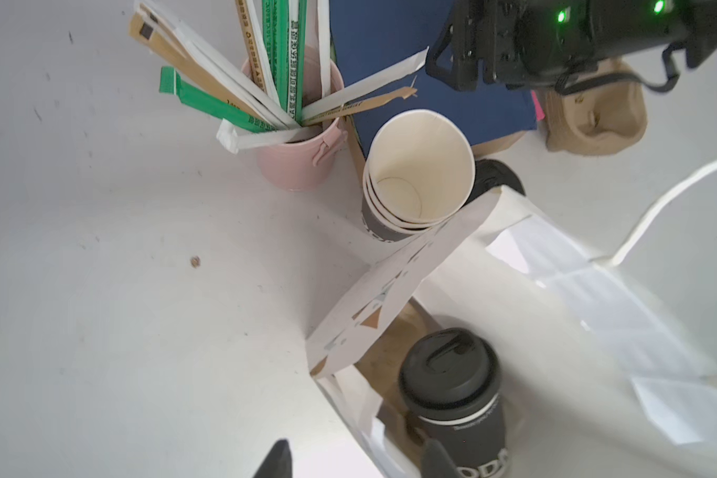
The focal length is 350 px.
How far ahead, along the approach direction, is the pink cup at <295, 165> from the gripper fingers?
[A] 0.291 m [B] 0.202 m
A

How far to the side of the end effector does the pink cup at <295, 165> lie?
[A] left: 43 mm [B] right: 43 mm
A

